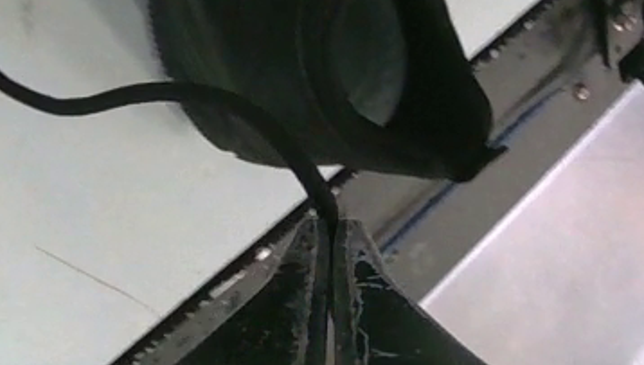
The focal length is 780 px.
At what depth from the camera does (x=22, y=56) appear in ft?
0.884

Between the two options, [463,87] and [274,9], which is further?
[463,87]

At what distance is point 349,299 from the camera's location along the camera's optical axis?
0.100 metres

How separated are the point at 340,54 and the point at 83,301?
160 mm

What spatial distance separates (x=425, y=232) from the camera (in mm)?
459

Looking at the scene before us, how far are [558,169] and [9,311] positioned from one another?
0.374 m

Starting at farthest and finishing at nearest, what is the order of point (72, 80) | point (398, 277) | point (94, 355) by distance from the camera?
point (398, 277) > point (94, 355) > point (72, 80)

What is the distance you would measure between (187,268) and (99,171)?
0.070 metres

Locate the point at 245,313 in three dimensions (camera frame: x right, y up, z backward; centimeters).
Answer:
(-0.9, -1.6, -9.5)

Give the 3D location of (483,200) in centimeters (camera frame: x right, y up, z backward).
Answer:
(10.2, -1.1, -48.9)

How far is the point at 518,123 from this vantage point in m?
0.484

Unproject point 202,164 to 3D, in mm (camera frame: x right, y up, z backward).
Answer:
(-52, 8, -339)

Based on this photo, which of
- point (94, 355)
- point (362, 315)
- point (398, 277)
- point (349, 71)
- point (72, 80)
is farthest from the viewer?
point (398, 277)

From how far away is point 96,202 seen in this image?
0.312 m

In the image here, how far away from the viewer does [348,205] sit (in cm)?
41.0

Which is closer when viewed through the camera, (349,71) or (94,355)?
(349,71)

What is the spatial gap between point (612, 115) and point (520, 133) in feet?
0.386

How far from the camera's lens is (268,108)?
0.265 meters

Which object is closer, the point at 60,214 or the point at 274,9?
the point at 274,9

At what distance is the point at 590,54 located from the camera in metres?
0.511

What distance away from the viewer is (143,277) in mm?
342

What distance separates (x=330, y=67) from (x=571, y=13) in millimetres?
291

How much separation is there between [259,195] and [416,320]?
279 mm
